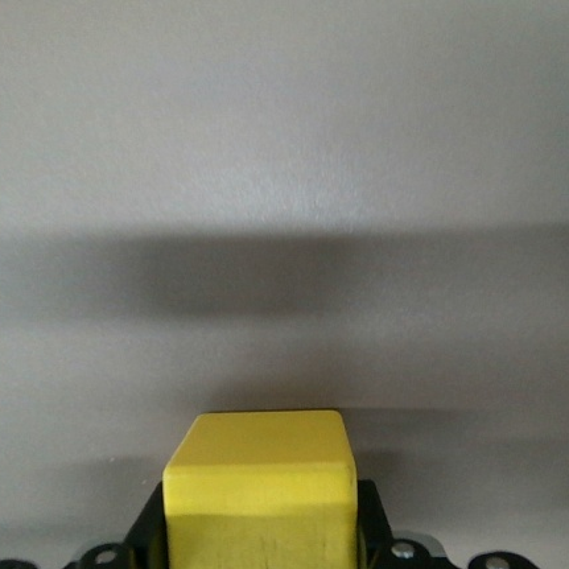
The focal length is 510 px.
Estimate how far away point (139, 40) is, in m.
0.167
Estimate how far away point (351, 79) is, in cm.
16.9
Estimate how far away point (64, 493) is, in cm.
18.2
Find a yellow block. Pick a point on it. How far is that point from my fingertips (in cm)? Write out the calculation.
Where the fingertips would meet: pixel (266, 504), depth ≈ 16.4 cm
Yellow block: pixel (260, 482), depth ≈ 13.2 cm
Forward = object depth - fingertip depth = 13.2 - 16.4 = -3.2 cm
Right of the fingertips ≈ 0.1 cm
Down from the fingertips ≈ -1.7 cm
Total distance = √(forward² + right² + down²) = √((-3.2)² + 0.1² + (-1.7)²) = 3.6 cm
